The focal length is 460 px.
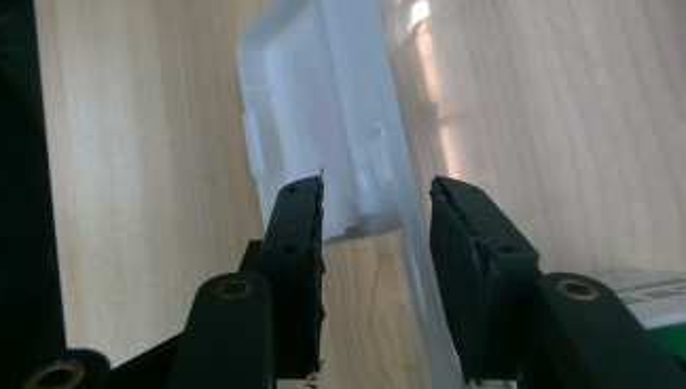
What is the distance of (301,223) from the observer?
0.085 m

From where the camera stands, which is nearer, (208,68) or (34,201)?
(208,68)

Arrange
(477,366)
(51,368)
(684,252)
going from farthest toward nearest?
(684,252) → (477,366) → (51,368)

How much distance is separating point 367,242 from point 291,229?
4.10 inches

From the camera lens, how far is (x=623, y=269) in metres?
0.179

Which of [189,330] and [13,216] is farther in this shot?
[13,216]

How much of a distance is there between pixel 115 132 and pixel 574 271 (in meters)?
0.195

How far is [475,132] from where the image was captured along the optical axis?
0.188 metres

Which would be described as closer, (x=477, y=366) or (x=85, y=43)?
(x=477, y=366)

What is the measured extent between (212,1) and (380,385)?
0.176 metres

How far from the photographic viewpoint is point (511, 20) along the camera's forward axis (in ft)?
0.636

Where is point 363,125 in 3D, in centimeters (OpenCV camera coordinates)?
(0.4, -1.4, 9.1)

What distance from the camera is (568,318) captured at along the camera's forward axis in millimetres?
63

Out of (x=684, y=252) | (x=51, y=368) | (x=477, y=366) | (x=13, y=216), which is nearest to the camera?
(x=51, y=368)

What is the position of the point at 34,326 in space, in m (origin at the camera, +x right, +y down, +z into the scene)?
(-0.162, 0.070, 0.240)

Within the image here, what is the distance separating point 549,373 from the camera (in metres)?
0.066

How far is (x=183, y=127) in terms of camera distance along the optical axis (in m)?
0.193

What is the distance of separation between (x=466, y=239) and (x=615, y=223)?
131 millimetres

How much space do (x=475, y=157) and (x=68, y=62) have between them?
179 mm

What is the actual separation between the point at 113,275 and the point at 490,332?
0.161m

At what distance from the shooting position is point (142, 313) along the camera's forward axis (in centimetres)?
18.3

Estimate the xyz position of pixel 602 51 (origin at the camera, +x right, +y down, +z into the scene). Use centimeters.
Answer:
(10.8, -6.0, 19.1)

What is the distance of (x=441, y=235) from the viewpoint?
3.76 inches
